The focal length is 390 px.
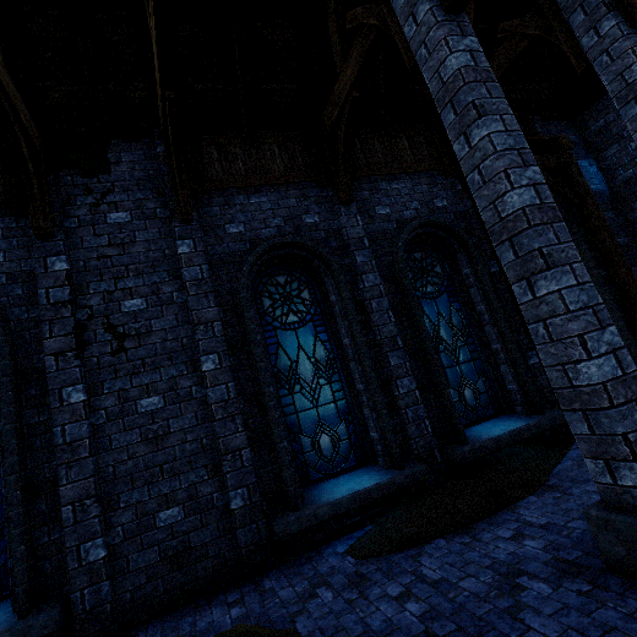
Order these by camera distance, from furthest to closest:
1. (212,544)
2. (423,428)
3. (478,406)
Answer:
1. (478,406)
2. (423,428)
3. (212,544)

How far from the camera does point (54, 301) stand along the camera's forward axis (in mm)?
5490

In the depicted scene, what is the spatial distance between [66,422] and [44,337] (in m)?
1.21

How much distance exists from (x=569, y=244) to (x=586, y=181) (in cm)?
732

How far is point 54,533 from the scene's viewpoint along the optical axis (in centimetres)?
494

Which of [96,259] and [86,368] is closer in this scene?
[86,368]

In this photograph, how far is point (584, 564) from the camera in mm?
3775

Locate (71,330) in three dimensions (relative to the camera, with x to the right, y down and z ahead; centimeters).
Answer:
(-351, 15, 547)

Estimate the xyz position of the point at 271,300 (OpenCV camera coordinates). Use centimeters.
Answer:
(-86, -34, 699)

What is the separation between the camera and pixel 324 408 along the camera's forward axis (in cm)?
679

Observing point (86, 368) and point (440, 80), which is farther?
point (86, 368)

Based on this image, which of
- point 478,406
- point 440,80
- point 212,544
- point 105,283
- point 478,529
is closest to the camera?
point 440,80

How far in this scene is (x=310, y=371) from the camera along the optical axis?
6882 mm

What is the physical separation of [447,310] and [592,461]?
477cm

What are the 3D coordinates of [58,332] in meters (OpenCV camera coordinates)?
(-3.67, 0.18, 5.41)

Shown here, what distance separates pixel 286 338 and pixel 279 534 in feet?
9.61

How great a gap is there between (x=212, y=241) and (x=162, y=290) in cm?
118

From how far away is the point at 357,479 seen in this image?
6.29m

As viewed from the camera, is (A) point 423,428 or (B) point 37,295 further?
(A) point 423,428

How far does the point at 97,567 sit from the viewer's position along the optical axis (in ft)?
16.2

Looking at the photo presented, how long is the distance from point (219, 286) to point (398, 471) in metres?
4.04

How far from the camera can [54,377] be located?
5270mm

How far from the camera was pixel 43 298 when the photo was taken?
546 centimetres
